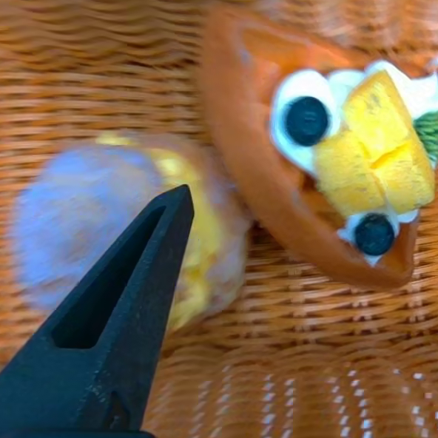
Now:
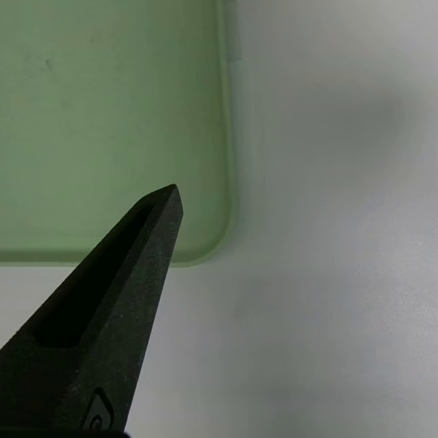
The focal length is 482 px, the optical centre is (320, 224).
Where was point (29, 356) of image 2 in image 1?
on the gripper
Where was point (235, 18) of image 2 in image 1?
out of view
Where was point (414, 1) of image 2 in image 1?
out of view
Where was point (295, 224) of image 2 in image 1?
out of view
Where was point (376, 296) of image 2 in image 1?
out of view
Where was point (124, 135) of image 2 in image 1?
out of view
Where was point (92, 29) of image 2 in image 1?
out of view
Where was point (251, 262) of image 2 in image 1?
out of view
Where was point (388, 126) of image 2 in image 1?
out of view
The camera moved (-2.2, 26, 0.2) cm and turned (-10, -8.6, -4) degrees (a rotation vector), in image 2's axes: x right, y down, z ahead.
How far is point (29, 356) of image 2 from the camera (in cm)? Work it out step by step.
Same point in image 1: it moves with the camera, so can't triangulate
Estimated depth ≈ 7.0 cm
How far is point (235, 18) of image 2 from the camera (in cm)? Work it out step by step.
Same point in image 1: out of view, so can't triangulate
Estimated depth ≈ 25.2 cm
